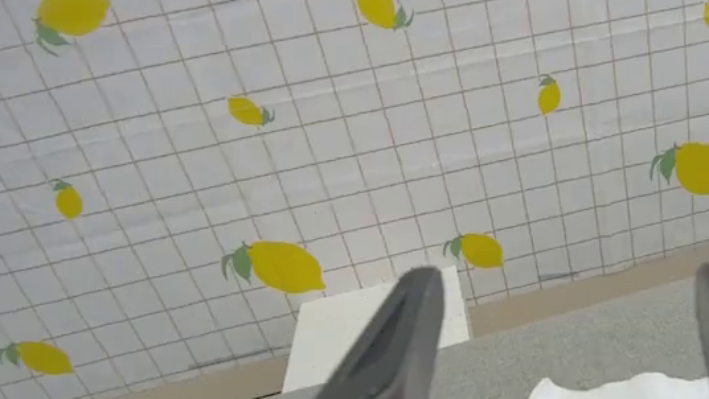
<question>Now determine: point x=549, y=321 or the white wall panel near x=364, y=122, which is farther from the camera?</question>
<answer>The white wall panel near x=364, y=122</answer>
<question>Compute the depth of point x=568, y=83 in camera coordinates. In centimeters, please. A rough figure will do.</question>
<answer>Around 80 cm</answer>
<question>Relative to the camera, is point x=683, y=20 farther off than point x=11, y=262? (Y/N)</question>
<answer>N</answer>
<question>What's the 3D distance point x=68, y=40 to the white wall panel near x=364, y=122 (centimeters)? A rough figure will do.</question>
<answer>Around 32 cm</answer>
